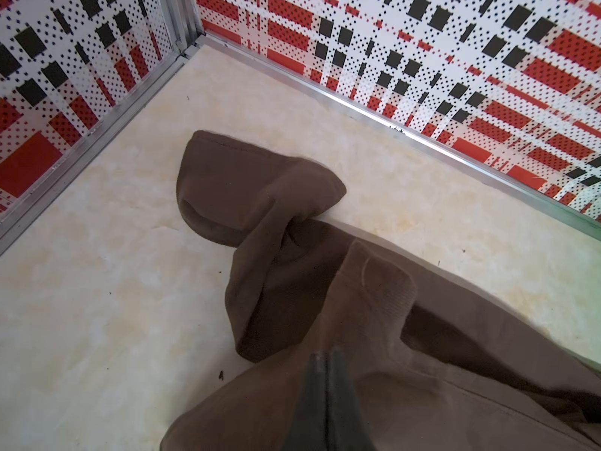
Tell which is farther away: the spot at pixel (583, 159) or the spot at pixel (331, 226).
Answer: the spot at pixel (583, 159)
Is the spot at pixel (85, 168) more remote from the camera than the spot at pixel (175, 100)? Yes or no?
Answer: no
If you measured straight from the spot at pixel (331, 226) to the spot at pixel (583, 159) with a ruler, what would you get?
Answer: 0.444 metres
